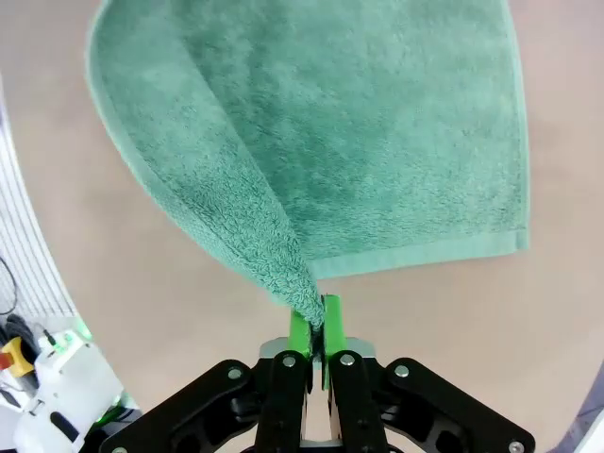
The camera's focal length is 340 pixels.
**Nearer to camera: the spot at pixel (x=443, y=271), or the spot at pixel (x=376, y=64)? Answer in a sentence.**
Out of the spot at pixel (x=443, y=271) and the spot at pixel (x=376, y=64), closest to the camera is the spot at pixel (x=376, y=64).

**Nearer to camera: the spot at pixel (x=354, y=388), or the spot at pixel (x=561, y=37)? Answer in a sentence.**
Out of the spot at pixel (x=354, y=388) and the spot at pixel (x=561, y=37), closest to the camera is the spot at pixel (x=354, y=388).

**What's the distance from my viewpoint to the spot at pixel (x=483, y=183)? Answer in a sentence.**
In this image, the depth of the spot at pixel (x=483, y=183) is roughly 0.218 m.

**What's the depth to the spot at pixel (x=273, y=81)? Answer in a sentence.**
In camera coordinates, the spot at pixel (x=273, y=81) has a depth of 0.206 m.

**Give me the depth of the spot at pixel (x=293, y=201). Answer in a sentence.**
In this image, the depth of the spot at pixel (x=293, y=201) is roughly 0.236 m.

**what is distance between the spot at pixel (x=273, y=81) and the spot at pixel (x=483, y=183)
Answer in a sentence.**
distance from the spot at pixel (x=273, y=81) to the spot at pixel (x=483, y=183) is roughly 0.159 m

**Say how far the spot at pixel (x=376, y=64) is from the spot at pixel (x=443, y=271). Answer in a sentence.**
The real-world distance between the spot at pixel (x=376, y=64) and the spot at pixel (x=443, y=271) is approximately 0.158 m.

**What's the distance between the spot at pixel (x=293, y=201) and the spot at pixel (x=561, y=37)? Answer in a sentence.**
The straight-line distance between the spot at pixel (x=293, y=201) and the spot at pixel (x=561, y=37) is 0.237 m.

